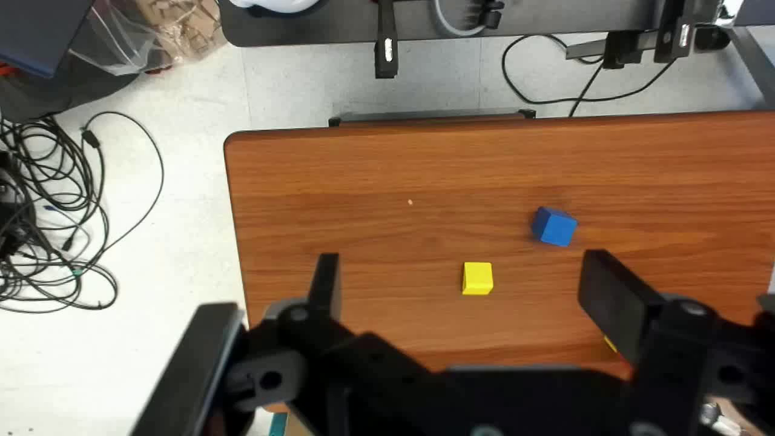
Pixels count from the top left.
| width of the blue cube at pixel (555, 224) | 4.0 centimeters |
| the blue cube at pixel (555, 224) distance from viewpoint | 45.6 centimeters |
